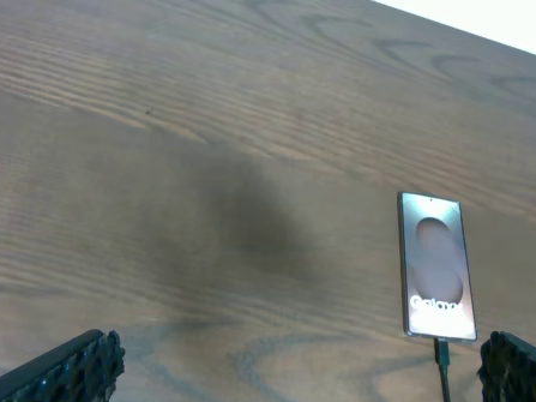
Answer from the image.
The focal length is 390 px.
**Align with the phone at (438, 306): left or right?**
Going by the photo, right.

**would 100 mm of forward travel leave the gripper short of the phone at (438, 306)**
yes

